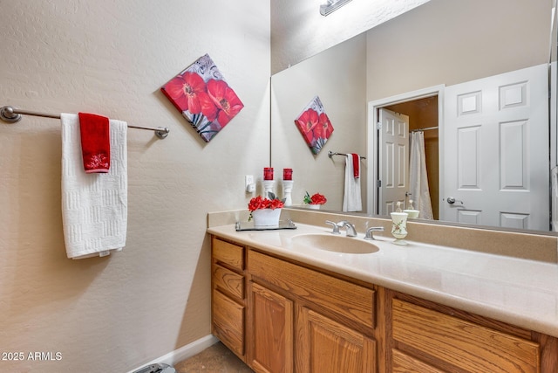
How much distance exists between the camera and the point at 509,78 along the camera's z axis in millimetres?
1024

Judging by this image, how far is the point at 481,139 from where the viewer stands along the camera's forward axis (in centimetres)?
109

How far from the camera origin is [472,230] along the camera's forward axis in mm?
1099

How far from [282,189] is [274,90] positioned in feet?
2.56

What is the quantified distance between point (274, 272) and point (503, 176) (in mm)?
1052

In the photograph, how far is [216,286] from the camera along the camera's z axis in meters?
1.64

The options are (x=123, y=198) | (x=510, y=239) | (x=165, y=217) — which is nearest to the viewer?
(x=510, y=239)

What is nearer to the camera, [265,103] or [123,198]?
[123,198]

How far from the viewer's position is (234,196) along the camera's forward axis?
71.2 inches

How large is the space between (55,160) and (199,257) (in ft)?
2.96

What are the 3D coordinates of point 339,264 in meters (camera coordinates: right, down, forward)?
(0.22, 0.28, 0.93)

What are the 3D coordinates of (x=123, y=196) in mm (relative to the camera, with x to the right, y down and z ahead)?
(-762, 51, 1253)

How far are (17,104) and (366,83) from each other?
5.53ft

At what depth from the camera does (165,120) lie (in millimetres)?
1481

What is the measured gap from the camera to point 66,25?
1179mm

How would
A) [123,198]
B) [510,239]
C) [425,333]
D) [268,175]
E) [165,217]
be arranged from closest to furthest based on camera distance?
[425,333] → [510,239] → [123,198] → [165,217] → [268,175]

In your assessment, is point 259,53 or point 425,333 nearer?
point 425,333

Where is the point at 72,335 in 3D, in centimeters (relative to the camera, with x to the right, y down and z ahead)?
(-98, 71, 122)

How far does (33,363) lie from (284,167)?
1688mm

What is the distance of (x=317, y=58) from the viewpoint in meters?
1.75

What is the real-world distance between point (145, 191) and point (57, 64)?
0.69 meters

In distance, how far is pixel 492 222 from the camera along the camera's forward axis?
108 cm

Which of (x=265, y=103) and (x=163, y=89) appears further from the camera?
(x=265, y=103)
